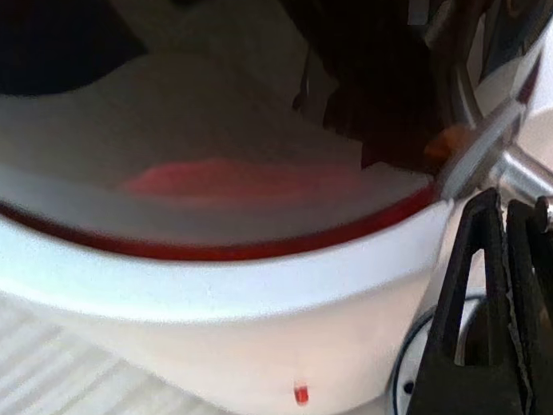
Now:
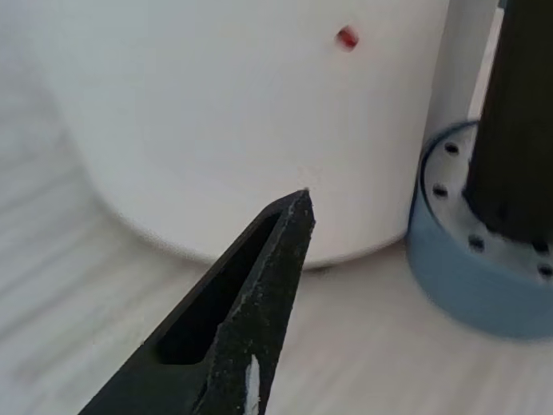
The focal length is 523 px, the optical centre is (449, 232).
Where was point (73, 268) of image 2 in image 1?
[116, 383]
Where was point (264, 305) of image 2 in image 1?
on the gripper
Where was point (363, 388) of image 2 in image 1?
out of view
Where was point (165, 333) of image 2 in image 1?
on the gripper
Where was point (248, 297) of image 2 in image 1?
on the gripper
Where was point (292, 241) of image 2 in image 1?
on the gripper
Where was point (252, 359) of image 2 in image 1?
on the gripper
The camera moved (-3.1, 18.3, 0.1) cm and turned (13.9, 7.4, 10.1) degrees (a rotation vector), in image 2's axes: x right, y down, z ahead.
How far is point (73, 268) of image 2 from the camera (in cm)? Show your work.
Match in image 1: (116, 383)
Lens distortion: small
Without the rotation = (116, 383) rotated by (-13.9, -7.4, -10.1) degrees = (11, 640)
Parallax in y = 640 − 268 = 372 px
Pixels from centre = 640 − 232 = 408 px
Depth = (focal length × move down − pixels from centre × move ahead) ÷ parallax = (523 × 18.3 − 408 × 0.1) ÷ 372 = (9570.9 − 40.8) ÷ 372 = 9530.1 ÷ 372 = 25.6 cm
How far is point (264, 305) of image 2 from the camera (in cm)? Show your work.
Match in image 1: it moves with the camera, so can't triangulate
Estimated depth ≈ 10.3 cm
